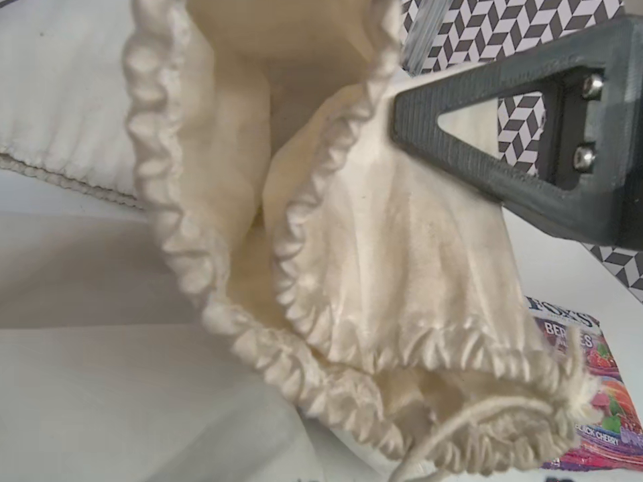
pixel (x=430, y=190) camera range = 13.3 centimeters.
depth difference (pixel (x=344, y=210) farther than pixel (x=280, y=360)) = 3.3 centimeters.
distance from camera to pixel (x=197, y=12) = 8.6 centimeters.
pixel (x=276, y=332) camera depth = 9.8 centimeters.
